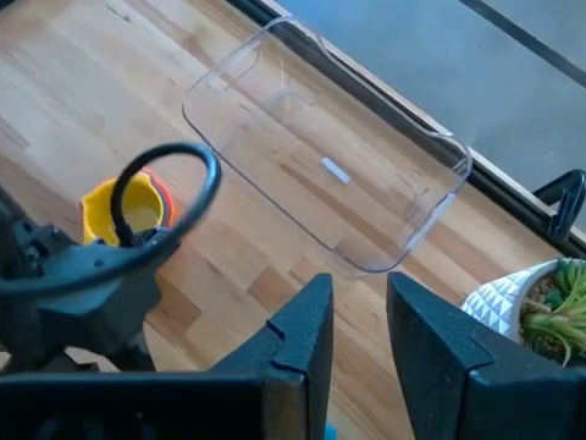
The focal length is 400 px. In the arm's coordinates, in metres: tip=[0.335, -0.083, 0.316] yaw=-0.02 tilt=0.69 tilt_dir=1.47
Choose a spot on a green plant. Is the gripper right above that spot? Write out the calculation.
Green plant: pixel (569, 311)
Going straight down, the gripper lands at: (315, 338)
Gap right in the image ≈ 0.189 m
Gap up in the image ≈ 0.015 m
Image right, in the arm's axes = (cos(yaw), sin(yaw)) = (cos(-0.02), sin(-0.02)) = (1.000, -0.020)
Image up, in the arm's axes = (-sin(yaw), cos(yaw)) = (0.020, 1.000)
Move = gap right · image right + gap up · image up = 0.189 · (1.000, -0.020) + 0.015 · (0.020, 1.000) = (0.189, 0.011) m
Target = tip + move = (0.335, -0.083) + (0.189, 0.011) = (0.524, -0.072) m
Distance to move = √(0.189² + 0.011²) = 0.189 m
Lined up (within 0.02 m)? 0.189 ≥ 0.02, so no
